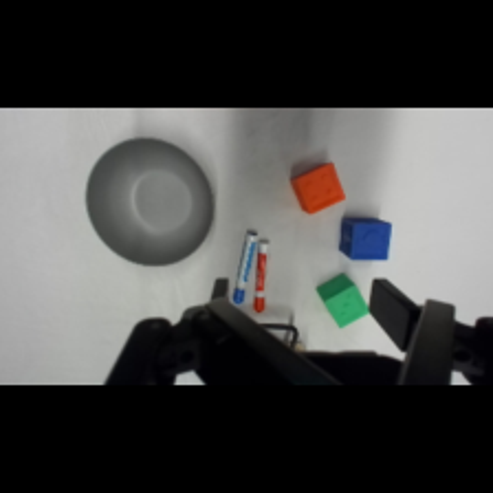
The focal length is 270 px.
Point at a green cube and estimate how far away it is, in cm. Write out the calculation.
Location: (342, 300)
Edge pixels: (330, 278), (355, 320)
Size in pixels = √((355 - 330)² + (320 - 278)²) = 49 px
Actual size ≈ 7.4 cm
Depth = focal length · actual size / size in pixels = 270 · 7.4 / 49 = 40.8 cm
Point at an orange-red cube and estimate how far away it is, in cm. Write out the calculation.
Location: (318, 188)
Edge pixels: (299, 199), (338, 179)
Size in pixels = √((338 - 299)² + (199 - 179)²) = 44 px
Actual size ≈ 5.9 cm
Depth = focal length · actual size / size in pixels = 270 · 5.9 / 44 = 36.2 cm
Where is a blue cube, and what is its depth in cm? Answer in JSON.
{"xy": [364, 236], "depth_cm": 38.1}
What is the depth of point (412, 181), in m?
0.414
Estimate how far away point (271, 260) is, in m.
0.446
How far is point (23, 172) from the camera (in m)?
0.414
